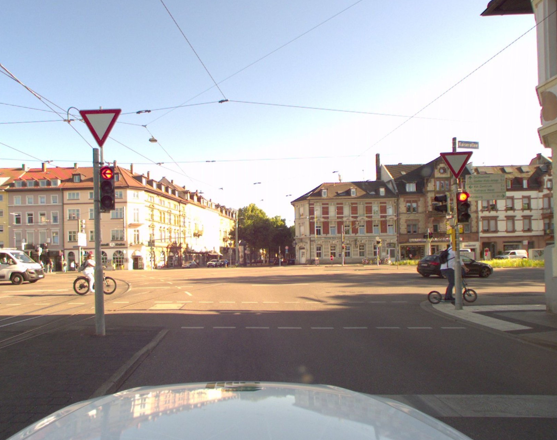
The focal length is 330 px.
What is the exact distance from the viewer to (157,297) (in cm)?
1129

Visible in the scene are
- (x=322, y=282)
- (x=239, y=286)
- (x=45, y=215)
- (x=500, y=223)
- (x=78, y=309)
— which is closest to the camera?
(x=78, y=309)

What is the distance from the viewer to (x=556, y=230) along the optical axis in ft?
28.1

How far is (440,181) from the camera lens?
65894 millimetres

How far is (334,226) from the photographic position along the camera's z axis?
5995 centimetres

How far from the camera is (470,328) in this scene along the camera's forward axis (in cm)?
733

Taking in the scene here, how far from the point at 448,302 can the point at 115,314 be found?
9674mm

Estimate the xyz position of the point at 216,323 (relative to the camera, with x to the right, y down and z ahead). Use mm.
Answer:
(-1404, 2280, 7103)

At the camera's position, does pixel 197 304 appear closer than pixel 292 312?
No

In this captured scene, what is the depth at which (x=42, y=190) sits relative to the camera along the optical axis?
53.2 metres

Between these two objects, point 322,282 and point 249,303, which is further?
point 322,282

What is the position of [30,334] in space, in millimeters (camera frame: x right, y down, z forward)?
(-4757, 2144, 5566)

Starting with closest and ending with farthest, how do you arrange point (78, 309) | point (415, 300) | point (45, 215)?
1. point (78, 309)
2. point (415, 300)
3. point (45, 215)

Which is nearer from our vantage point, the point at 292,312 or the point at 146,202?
the point at 292,312

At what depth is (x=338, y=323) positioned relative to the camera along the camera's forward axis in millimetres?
7562

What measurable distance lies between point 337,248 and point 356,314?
5137cm

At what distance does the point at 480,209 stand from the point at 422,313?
62.3m

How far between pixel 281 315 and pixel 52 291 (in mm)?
11999

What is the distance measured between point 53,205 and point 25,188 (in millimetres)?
5569

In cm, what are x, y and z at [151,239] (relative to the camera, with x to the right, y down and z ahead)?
(-2230, 325, 5576)

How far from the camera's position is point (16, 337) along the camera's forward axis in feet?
17.5

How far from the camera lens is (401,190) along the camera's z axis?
2452 inches

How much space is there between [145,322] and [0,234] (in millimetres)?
63881
